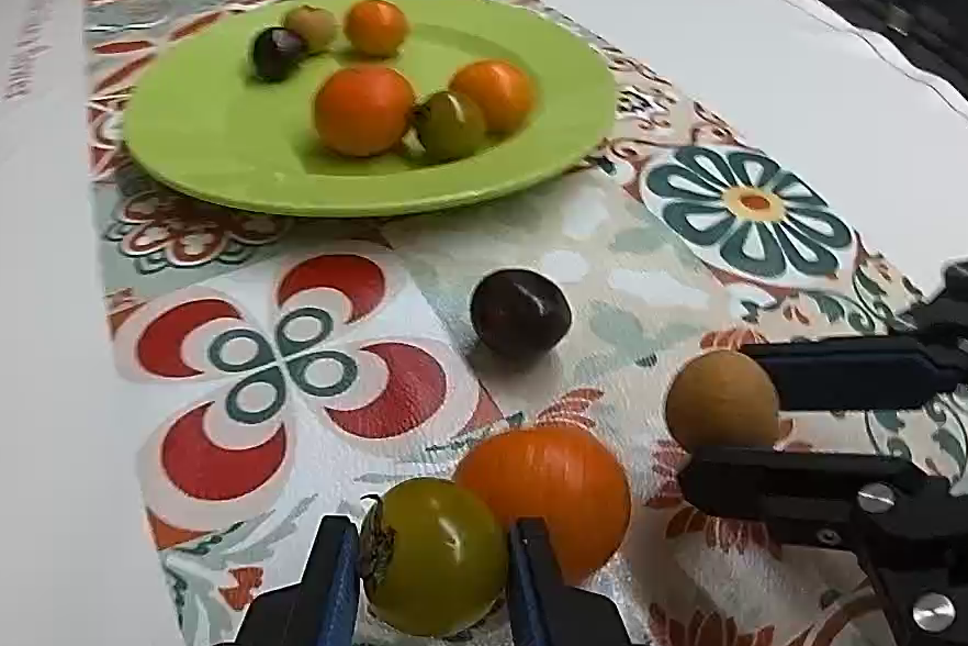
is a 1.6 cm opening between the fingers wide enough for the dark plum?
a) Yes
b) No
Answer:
b
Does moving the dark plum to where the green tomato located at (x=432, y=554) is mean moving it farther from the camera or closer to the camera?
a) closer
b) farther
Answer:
a
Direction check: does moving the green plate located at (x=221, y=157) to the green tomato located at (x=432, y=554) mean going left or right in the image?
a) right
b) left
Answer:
a
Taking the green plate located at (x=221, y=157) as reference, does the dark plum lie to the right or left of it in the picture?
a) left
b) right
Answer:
b
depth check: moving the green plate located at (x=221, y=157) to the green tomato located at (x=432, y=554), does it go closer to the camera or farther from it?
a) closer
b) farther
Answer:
a
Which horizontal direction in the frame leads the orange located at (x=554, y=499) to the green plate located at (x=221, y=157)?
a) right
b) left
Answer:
b
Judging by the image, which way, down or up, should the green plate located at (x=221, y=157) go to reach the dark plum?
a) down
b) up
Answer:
a
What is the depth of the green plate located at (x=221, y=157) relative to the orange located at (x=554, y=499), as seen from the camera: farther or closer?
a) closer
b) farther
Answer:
b
